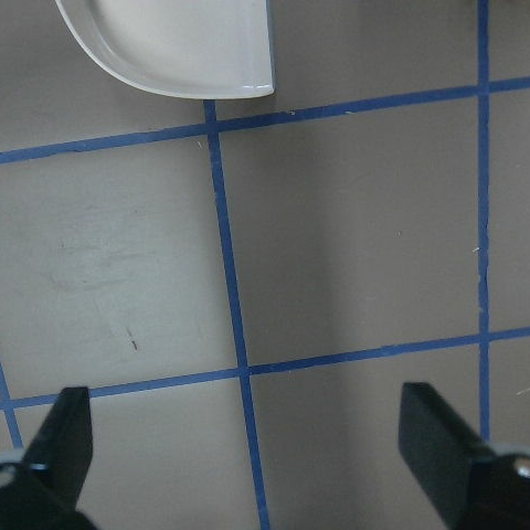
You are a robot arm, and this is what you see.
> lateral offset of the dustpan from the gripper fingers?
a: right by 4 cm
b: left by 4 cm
b: left by 4 cm
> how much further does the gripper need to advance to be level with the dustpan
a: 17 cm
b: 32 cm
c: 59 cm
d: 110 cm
b: 32 cm
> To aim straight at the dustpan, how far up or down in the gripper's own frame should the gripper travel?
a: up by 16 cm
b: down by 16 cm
a: up by 16 cm
